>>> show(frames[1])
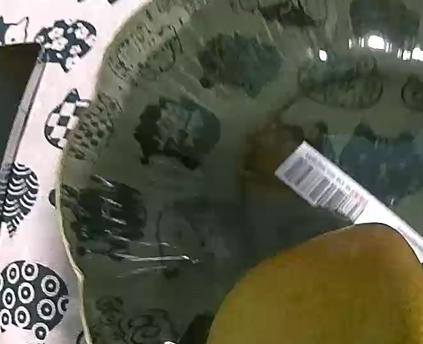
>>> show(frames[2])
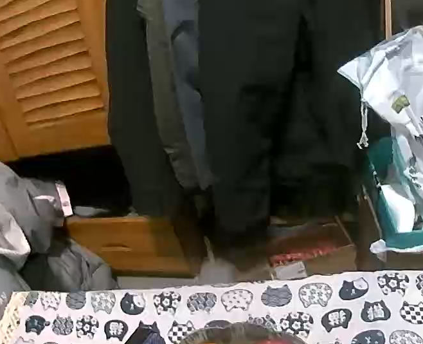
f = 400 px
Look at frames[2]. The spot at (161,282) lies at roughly 1065 mm from the camera.
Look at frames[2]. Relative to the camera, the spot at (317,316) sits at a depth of 461 mm.
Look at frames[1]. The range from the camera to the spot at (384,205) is 160 mm.
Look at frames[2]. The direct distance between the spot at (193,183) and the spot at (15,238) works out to 379 mm.
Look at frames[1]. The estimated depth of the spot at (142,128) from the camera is 184 mm.
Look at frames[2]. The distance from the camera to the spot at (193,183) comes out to 744 mm.
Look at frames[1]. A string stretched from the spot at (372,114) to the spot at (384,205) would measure 47 mm.
